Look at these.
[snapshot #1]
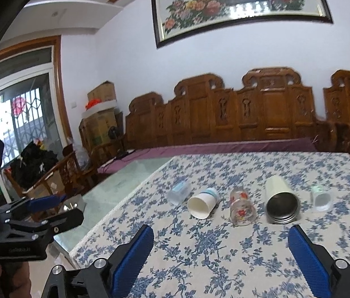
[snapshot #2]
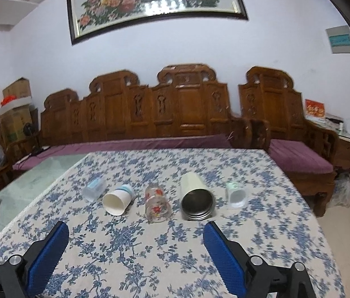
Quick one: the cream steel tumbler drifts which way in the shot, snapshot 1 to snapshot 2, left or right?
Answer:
Left
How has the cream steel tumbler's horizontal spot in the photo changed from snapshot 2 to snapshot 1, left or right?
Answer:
Right
